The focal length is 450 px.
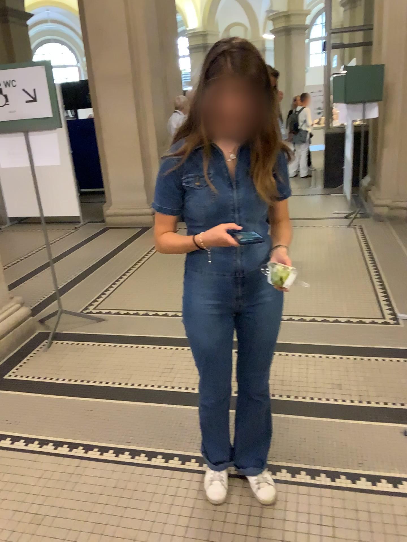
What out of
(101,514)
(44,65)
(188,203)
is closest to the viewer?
(188,203)

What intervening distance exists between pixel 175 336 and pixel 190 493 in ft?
4.59

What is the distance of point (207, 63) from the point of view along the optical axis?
4.15ft

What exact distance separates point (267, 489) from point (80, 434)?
0.96 metres

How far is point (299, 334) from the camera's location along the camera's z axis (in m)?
3.03

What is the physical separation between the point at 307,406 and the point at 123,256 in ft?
10.1

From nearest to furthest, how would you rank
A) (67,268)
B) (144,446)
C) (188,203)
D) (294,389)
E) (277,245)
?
(188,203) → (277,245) → (144,446) → (294,389) → (67,268)

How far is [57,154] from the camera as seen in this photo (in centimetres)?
296

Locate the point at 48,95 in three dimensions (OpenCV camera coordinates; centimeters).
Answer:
(-96, -107, 278)

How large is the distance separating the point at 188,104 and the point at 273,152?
0.99 feet

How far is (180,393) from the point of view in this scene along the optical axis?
2457mm

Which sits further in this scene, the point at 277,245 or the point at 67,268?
the point at 67,268

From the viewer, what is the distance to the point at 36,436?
2238 millimetres

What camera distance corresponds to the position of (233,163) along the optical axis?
1418 millimetres

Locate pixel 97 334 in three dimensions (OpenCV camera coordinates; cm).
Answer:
(-76, 47, 323)

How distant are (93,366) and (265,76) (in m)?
2.12

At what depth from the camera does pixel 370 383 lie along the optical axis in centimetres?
245

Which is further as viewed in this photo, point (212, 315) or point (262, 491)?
point (262, 491)

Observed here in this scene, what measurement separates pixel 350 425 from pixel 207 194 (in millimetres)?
1408

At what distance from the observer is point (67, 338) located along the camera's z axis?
319cm

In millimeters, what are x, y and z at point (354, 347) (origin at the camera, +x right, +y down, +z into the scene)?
(937, 488, 2828)

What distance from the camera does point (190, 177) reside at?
141 cm

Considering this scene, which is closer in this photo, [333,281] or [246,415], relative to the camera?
[246,415]
